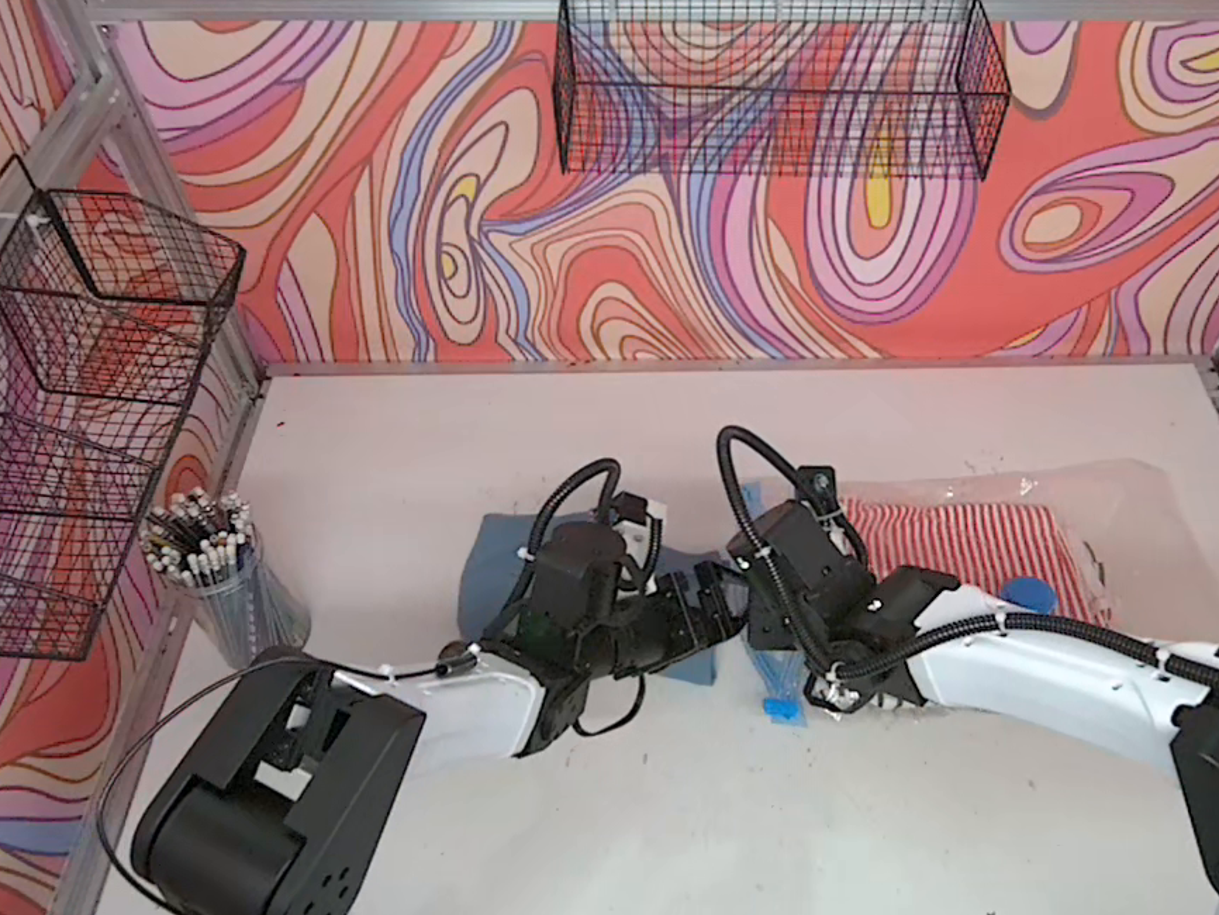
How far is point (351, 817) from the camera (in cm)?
47.7
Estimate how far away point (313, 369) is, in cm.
125.8
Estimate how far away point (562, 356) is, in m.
1.26
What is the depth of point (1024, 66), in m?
0.99
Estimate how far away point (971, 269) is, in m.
1.17
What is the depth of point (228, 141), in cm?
103.0
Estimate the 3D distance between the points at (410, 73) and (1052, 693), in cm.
80.5
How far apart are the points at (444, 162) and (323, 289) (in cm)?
22.6
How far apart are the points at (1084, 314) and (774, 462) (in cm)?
62.3
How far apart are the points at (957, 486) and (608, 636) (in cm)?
48.1
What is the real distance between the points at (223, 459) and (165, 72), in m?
0.43
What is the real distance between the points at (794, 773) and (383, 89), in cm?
75.1
